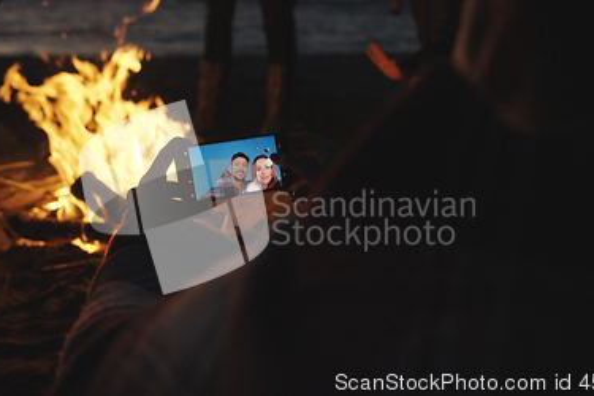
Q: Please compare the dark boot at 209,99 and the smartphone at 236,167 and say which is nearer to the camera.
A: the smartphone
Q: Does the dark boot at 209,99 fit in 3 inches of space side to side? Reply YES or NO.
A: NO
